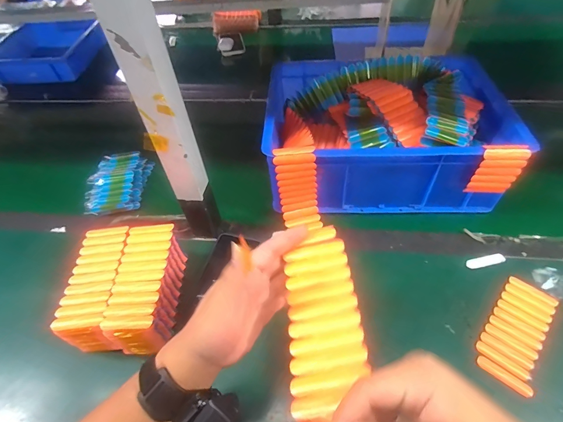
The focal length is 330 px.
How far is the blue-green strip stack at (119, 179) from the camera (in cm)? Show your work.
Edge pixels: (86, 181), (147, 181)
Physical size ≈ 12.2 cm
Apparent size = 147 - 86 = 61 px
Depth = focal length * physical size / apparent size = 330 * 12.2 / 61 = 66.0 cm
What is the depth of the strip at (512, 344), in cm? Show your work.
Edge pixels: (543, 291), (498, 380)
Physical size ≈ 13.5 cm
Apparent size = sqrt((543 - 498)^2 + (380 - 291)^2) = 100 px
Depth = focal length * physical size / apparent size = 330 * 13.5 / 100 = 44.5 cm
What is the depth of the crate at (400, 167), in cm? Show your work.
Edge pixels: (260, 146), (540, 146)
Physical size ≈ 52.7 cm
Apparent size = 540 - 260 = 280 px
Depth = focal length * physical size / apparent size = 330 * 52.7 / 280 = 62.1 cm
